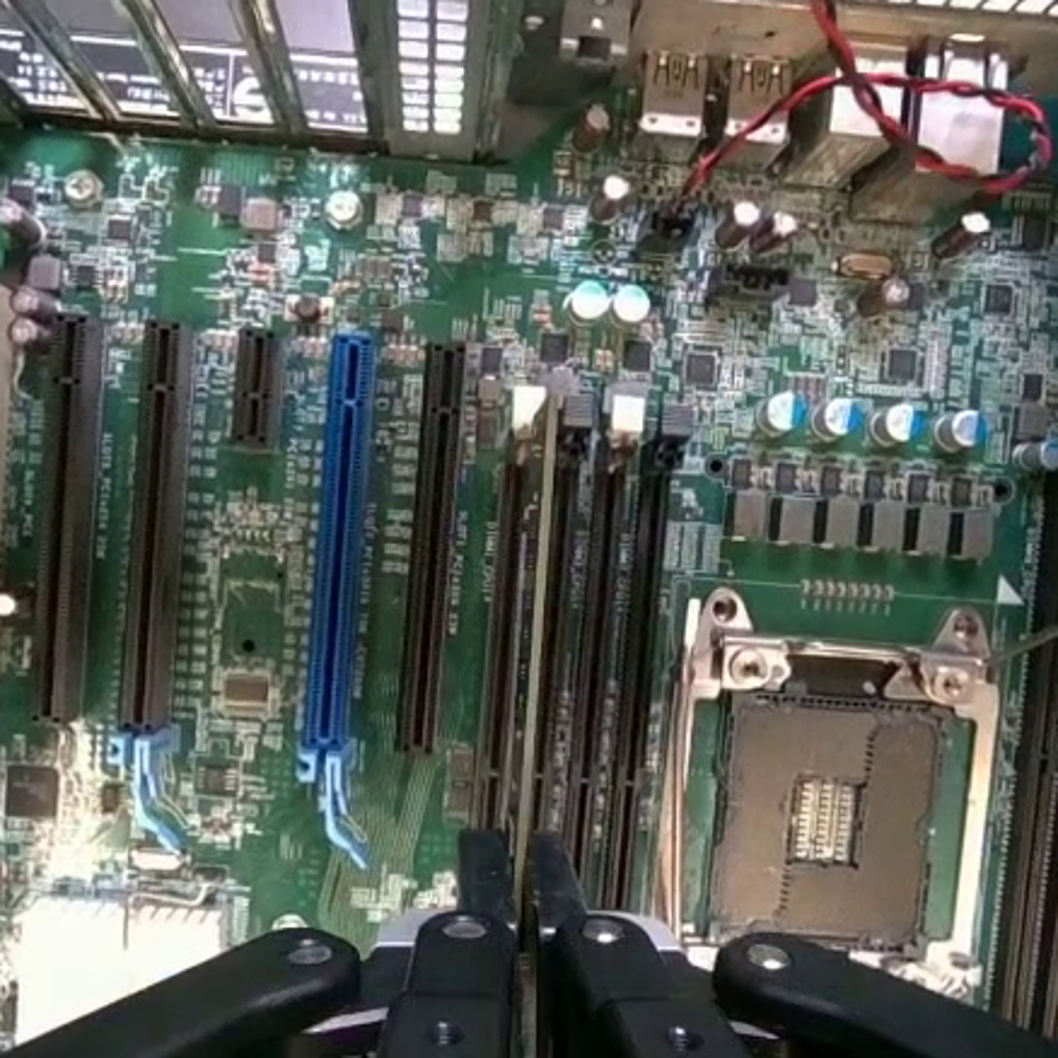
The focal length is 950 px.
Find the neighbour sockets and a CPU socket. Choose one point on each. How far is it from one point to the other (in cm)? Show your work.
Neighbour sockets: pixel (636, 631), depth: about 21.2 cm
CPU socket: pixel (836, 783), depth: about 21.7 cm
Offset in the image plane: about 5.9 cm
Depth offset = 21.7 - 21.2 = 0.5 cm
Distance = sqrt(offset in the image plane^2 + depth offset^2) = sqrt(5.9^2 + 0.5^2) = 5.9 cm
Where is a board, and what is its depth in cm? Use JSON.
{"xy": [233, 580], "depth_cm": 21.3}
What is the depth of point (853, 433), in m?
0.214
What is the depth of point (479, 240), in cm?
21.1
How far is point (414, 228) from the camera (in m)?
0.211
